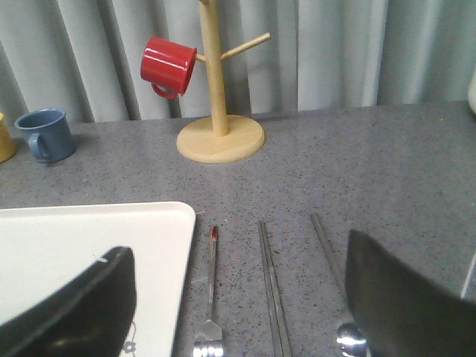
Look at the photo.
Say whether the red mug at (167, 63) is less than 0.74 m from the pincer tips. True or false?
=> true
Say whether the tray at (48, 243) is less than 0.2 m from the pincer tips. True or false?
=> false
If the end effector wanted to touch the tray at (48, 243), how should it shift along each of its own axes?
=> left by 0.223 m, down by 0.160 m, forward by 0.273 m
